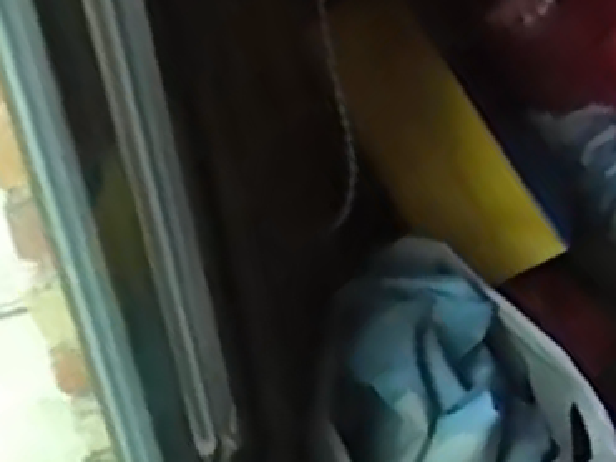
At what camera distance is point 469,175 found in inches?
46.72

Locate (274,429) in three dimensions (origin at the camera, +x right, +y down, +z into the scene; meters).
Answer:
(-0.024, 0.146, 0.868)

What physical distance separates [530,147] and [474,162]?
10.09 inches

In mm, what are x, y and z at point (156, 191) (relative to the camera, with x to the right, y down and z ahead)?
(-84, -22, 666)

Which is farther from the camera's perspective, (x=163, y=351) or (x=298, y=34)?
(x=298, y=34)

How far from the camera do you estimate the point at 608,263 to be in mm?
1491

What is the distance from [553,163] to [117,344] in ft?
2.86

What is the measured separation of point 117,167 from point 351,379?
361 mm

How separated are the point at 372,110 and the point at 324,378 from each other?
1.209ft

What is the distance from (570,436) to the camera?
38.39 inches

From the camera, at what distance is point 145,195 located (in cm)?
66.3

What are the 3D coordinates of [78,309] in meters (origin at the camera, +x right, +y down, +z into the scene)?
(-0.123, 0.042, 0.641)

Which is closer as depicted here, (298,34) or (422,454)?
(298,34)

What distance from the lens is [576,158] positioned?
1.38m

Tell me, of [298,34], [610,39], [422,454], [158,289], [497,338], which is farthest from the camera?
[610,39]

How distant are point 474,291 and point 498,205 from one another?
0.655ft

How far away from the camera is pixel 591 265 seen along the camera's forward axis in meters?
1.50

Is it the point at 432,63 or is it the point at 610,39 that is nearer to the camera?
the point at 432,63

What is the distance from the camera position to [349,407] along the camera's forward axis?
936mm

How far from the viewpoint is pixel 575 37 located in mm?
1341

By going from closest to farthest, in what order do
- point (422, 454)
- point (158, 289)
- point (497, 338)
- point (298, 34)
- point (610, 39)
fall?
point (158, 289)
point (298, 34)
point (422, 454)
point (497, 338)
point (610, 39)

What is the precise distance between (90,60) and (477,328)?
50.9 centimetres

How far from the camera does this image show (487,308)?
1016 mm
